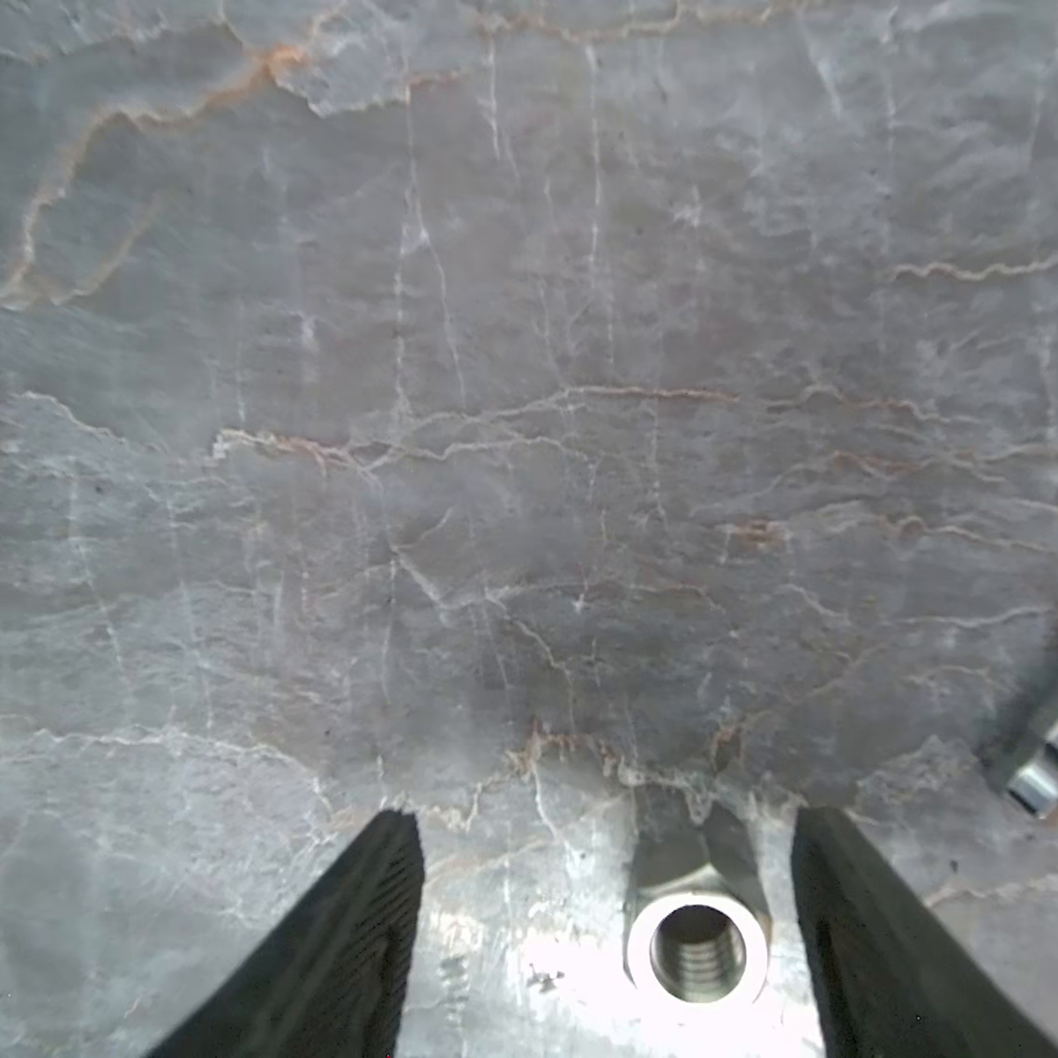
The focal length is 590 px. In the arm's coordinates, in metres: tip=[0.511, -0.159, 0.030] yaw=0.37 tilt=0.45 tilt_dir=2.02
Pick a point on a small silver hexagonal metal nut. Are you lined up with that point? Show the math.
Small silver hexagonal metal nut: pixel (698, 954)
Spot straight below the gripper: (597, 808)
Offset right in the image ≈ 0.017 m
Offset up in the image ≈ -0.022 m
Image right, in the arm's axes = (cos(yaw), sin(yaw)) = (cos(0.37), sin(0.37)) = (0.932, 0.362)
Image up, in the arm's axes = (-sin(yaw), cos(yaw)) = (-0.362, 0.932)
Move = offset right × image right + offset up × image up = 0.017 × (0.932, 0.362) + (-0.022) × (-0.362, 0.932) = (0.024, -0.014) m
Goal = tip + move = (0.511, -0.159) + (0.024, -0.014) = (0.535, -0.173) m
Length of the move = √(0.024² + (-0.014)²) = 0.028 m
Lined up (within 0.02 m)? 0.028 ≥ 0.02, so no
